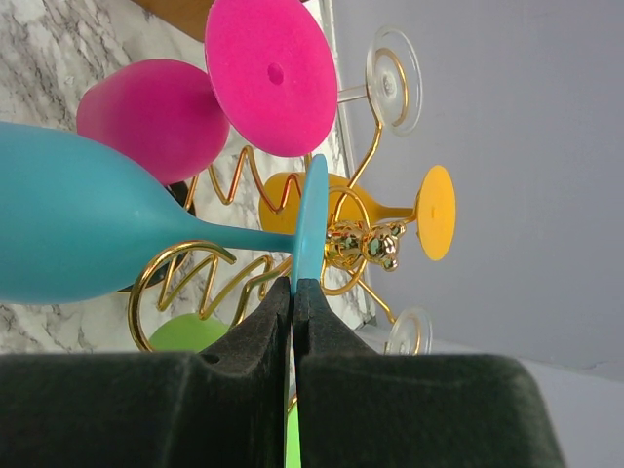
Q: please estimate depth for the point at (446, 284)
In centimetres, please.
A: 71.7
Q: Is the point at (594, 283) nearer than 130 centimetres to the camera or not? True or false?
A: true
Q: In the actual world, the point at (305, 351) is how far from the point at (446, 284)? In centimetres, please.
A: 68.8
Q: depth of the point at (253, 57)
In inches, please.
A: 6.3
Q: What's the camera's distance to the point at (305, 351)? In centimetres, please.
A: 7.9
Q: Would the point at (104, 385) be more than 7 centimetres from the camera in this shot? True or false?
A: false
